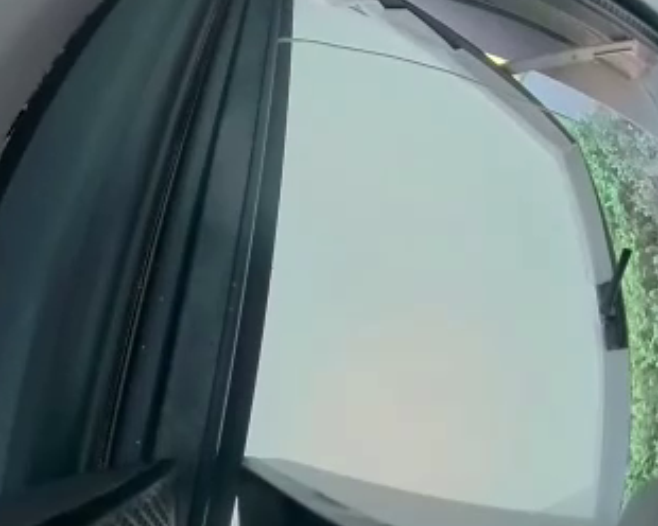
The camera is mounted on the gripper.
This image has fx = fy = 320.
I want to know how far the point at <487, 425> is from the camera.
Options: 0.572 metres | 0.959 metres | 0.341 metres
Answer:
0.341 metres
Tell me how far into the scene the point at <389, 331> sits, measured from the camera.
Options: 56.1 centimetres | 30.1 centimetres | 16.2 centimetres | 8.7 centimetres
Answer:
30.1 centimetres
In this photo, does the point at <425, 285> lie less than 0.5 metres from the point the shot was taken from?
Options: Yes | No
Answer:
Yes
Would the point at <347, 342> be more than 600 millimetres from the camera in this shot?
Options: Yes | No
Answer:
No
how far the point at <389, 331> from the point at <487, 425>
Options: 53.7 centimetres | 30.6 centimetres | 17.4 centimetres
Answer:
17.4 centimetres
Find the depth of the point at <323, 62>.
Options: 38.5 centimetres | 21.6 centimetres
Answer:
38.5 centimetres
